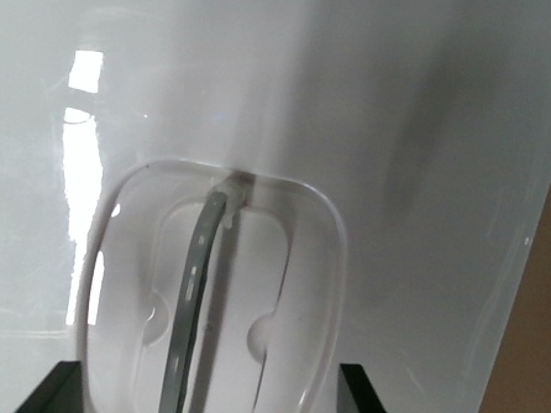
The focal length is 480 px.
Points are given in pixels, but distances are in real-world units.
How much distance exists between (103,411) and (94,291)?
53mm

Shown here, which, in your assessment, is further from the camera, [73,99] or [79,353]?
[79,353]

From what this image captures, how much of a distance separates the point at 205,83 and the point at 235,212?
4.8cm

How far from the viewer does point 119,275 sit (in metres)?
0.182

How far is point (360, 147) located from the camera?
0.178 meters

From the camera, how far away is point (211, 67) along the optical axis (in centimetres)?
16.8

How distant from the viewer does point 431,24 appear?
0.171m

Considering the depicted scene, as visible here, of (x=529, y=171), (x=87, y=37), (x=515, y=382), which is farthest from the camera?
(x=515, y=382)

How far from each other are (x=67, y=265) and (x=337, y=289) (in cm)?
10.5

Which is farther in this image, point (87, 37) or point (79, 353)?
point (79, 353)

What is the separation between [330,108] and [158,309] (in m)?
0.101

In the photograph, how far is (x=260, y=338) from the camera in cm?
19.2

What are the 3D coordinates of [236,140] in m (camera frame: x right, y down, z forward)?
(-0.014, -0.024, 0.174)

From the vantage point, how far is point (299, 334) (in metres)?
0.192

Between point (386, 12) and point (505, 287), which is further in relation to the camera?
point (505, 287)

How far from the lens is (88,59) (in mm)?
163

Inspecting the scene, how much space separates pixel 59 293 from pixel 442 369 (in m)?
0.156

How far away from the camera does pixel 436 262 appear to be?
19.0 cm

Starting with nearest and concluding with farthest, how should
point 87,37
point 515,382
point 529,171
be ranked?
point 87,37, point 529,171, point 515,382

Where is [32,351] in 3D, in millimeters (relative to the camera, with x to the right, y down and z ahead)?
(-97, 58, 185)

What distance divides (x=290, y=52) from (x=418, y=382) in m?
0.140

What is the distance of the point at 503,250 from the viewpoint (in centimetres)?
19.0

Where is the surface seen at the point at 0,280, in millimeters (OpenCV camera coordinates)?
(-106, 28, 177)
